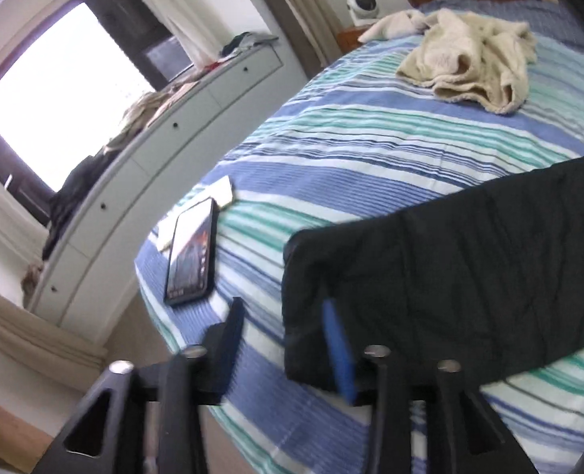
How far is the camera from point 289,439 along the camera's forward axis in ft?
0.409

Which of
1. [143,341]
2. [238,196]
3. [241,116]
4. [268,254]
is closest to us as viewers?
[268,254]

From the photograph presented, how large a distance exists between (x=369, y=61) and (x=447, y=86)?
0.265 m

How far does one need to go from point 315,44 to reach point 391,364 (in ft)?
6.456

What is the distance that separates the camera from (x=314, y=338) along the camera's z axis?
0.443 ft

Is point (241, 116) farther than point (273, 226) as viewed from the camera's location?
Yes

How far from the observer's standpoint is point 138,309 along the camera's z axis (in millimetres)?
1270

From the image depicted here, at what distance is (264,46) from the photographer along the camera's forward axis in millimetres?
1353

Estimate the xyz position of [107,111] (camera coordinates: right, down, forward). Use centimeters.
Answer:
(-152.7, -106.9, 143.6)

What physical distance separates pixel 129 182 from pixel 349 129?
4.215ft

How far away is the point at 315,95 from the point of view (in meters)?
0.427

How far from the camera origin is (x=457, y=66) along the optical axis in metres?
0.255

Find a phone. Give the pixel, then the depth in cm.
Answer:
(191, 252), 27.1 cm

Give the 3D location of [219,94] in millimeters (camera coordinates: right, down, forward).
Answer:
(-446, -895, 1310)

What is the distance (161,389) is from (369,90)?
0.458 metres

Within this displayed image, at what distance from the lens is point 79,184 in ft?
3.526

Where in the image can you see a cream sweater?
(469, 57)

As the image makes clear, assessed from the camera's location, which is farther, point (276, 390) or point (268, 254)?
point (268, 254)

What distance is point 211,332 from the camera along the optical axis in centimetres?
8.9
